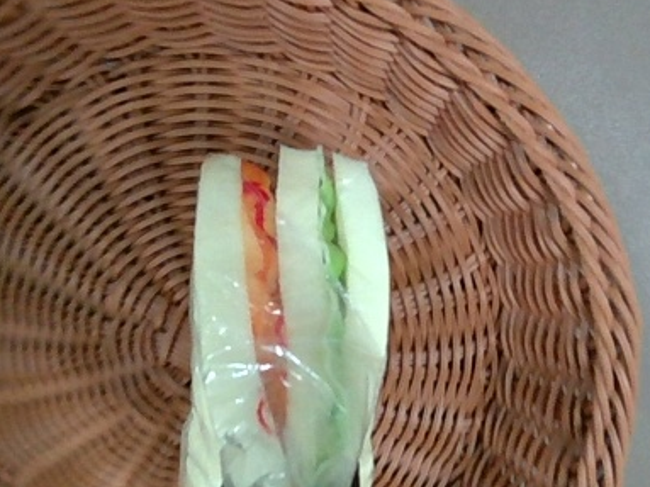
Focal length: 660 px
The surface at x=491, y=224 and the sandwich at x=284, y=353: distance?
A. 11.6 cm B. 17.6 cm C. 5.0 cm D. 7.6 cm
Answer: A. 11.6 cm
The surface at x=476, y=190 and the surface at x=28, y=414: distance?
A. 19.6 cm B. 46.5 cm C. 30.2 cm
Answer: A. 19.6 cm
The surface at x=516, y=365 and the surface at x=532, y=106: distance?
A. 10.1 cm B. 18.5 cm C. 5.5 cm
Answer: A. 10.1 cm
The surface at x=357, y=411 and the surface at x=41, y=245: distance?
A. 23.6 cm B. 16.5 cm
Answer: B. 16.5 cm
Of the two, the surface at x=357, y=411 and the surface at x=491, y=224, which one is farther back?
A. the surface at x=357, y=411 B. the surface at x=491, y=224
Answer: B. the surface at x=491, y=224
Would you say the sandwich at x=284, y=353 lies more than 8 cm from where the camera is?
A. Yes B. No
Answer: A. Yes
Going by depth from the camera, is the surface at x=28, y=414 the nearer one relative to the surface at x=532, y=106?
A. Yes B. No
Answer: B. No
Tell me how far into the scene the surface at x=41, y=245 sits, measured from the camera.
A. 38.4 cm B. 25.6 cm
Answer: B. 25.6 cm
